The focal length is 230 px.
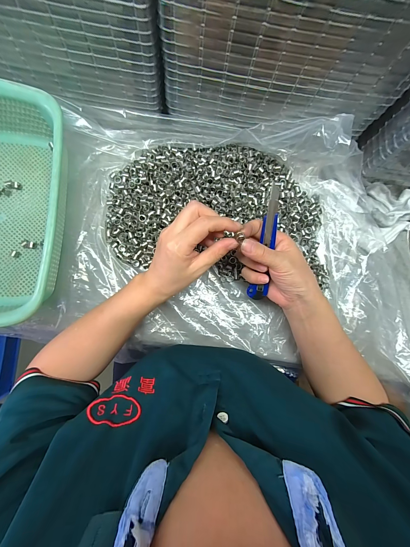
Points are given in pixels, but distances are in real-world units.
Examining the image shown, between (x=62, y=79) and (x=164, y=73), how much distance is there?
130mm

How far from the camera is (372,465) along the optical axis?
189mm

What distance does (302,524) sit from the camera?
0.14 m

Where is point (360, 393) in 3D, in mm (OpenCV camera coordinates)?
(200, 153, 298)

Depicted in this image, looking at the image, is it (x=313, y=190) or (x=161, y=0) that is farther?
(x=313, y=190)

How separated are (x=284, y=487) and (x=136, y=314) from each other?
0.21 metres

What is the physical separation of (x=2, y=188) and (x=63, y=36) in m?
0.22

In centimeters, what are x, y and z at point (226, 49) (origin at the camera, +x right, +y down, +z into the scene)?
(2.2, -23.1, 24.0)

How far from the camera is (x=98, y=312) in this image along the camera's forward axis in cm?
28.9

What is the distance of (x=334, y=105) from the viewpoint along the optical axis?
294mm

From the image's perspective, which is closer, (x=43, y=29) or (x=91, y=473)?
(x=91, y=473)

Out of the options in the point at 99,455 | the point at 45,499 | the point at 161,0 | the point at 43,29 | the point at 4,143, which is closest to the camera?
the point at 45,499

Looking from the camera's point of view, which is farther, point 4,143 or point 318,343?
point 4,143

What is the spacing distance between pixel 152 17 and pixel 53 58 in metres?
0.13

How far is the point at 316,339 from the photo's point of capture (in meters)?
0.29

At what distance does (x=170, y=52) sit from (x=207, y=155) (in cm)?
12.2

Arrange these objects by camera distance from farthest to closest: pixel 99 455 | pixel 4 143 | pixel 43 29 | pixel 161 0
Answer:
1. pixel 4 143
2. pixel 43 29
3. pixel 161 0
4. pixel 99 455

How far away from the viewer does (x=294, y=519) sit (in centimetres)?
14.5

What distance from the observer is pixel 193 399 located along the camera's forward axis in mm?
233

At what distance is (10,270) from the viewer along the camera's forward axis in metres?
0.34

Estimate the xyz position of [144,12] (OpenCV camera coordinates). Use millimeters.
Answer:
(-58, -247, 220)

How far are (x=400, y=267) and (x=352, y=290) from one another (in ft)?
0.28

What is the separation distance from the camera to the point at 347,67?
9.64 inches
